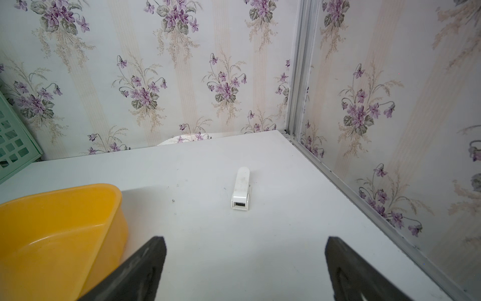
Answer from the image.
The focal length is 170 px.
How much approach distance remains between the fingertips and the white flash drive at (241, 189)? 15.3 cm.
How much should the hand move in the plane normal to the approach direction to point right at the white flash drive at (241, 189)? Right 0.1 cm, then down 8.6 cm.
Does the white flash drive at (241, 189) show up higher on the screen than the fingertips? Yes.
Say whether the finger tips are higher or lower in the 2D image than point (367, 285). Higher.
